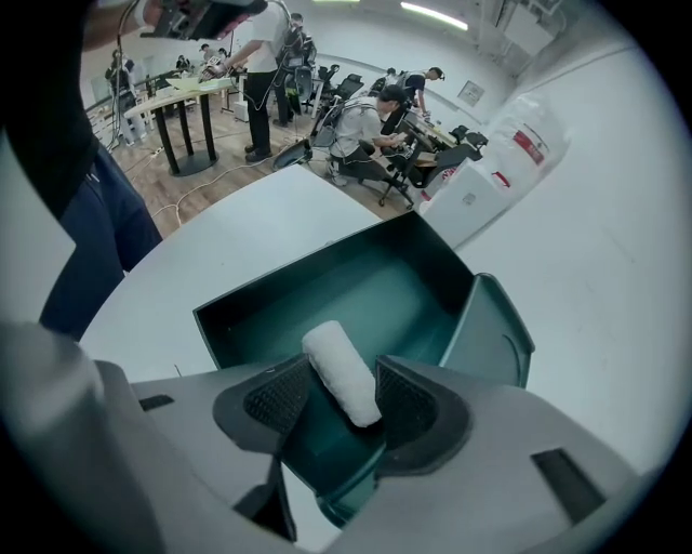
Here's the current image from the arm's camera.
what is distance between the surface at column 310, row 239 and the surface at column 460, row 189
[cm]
87.5
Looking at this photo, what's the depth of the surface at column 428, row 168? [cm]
132.5
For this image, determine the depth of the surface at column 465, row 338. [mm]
126
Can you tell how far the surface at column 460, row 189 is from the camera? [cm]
67.5
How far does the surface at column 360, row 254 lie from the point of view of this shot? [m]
0.208
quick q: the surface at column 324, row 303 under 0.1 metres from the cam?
no
